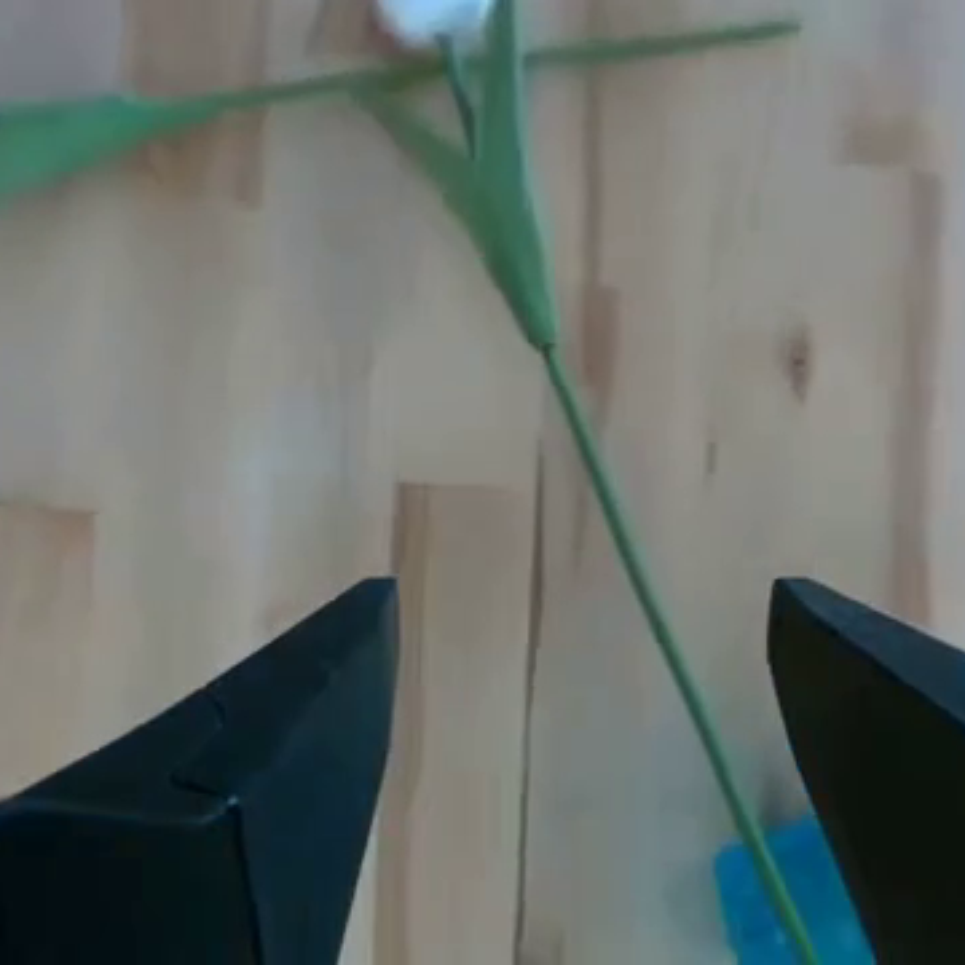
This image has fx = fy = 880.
Operator: Seen from the wrist camera, if the arm fetches the green leaf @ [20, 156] and brings it back to the gripper's starting point, is the trip out a move to the left?
Robot: yes
Operator: Suppose a fan blew on the green leaf from the side that faces the centre of the picture. Which way would it get pushed, right or left?
Robot: left
